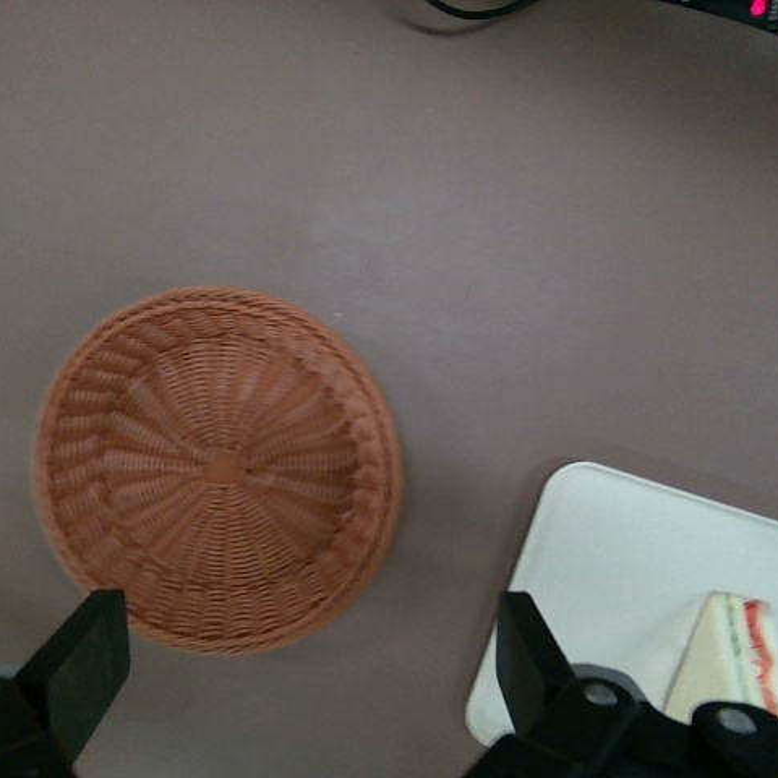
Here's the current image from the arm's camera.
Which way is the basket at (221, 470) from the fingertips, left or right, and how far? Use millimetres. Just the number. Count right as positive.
-106
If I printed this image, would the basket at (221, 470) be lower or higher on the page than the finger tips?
higher
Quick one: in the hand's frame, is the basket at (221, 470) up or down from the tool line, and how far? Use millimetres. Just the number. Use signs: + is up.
-69
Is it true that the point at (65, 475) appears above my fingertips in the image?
yes
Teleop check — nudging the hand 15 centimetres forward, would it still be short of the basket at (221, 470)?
yes
